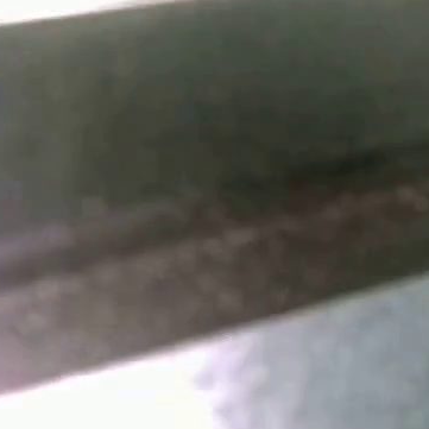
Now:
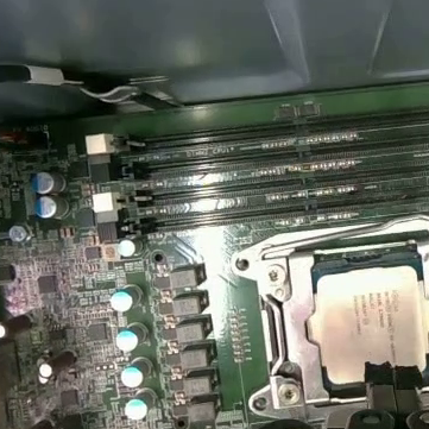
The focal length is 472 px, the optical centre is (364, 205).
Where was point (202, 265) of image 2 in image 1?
out of view
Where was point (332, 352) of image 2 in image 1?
out of view
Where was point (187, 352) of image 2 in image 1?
out of view
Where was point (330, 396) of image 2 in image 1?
out of view
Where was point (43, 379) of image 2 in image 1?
out of view
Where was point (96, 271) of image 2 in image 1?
out of view
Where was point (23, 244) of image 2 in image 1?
out of view
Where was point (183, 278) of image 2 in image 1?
out of view
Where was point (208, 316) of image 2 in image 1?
out of view
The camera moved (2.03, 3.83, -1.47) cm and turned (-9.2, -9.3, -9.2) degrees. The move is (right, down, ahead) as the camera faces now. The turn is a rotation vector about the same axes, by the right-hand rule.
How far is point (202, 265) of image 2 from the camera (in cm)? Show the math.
Same point in image 1: out of view, so can't triangulate
Depth: about 18.4 cm
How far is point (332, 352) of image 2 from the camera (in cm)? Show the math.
Same point in image 1: out of view, so can't triangulate
Depth: about 18.1 cm
